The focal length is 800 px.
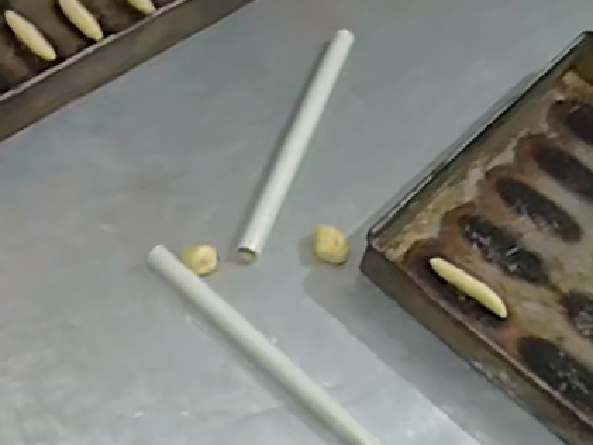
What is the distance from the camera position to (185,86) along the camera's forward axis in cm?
81.4

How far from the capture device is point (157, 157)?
29.98 inches

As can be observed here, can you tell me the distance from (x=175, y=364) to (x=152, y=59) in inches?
13.20

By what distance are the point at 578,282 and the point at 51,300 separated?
1.530 feet

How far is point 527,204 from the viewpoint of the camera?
0.771 metres

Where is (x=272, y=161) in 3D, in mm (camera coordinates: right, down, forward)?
(-23, -58, 758)

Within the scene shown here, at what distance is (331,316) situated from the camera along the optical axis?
69.2cm

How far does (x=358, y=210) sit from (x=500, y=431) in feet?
0.738

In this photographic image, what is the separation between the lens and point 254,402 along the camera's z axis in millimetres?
640

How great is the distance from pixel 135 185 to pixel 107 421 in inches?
8.69

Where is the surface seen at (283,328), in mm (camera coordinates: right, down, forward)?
(-11, 90, 682)

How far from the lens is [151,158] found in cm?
75.9

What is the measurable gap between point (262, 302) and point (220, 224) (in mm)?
82

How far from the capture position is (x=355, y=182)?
29.46 inches

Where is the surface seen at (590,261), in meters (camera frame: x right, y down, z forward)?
(0.269, 0.035, 0.748)

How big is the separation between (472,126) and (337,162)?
13.7cm

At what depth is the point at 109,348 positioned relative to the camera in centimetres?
66.1

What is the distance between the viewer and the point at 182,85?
2.676 ft
